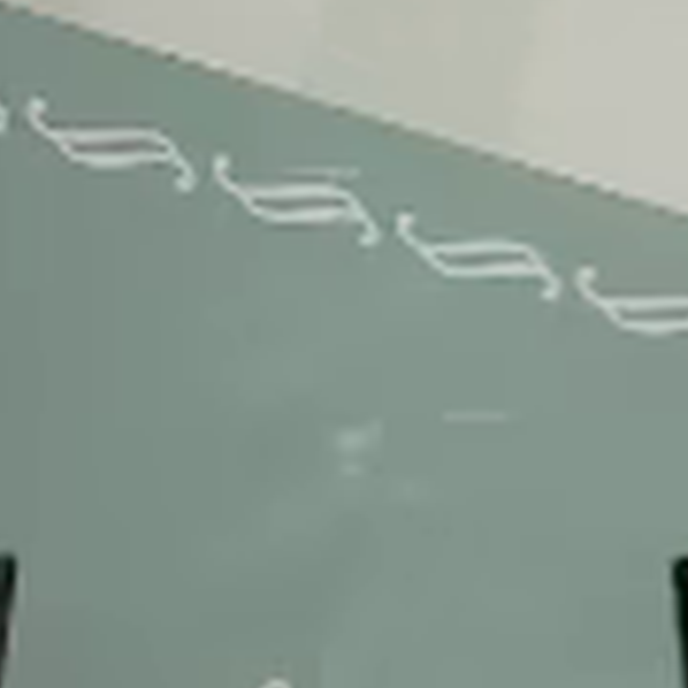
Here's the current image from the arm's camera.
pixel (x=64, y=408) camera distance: 32.5cm
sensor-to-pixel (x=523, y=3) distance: 31.7cm
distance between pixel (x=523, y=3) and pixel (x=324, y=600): 11.7cm
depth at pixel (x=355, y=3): 31.6cm
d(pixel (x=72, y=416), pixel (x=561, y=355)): 9.2cm
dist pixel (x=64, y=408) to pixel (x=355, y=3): 9.2cm
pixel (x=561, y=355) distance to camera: 32.8cm
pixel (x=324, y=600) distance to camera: 33.2cm
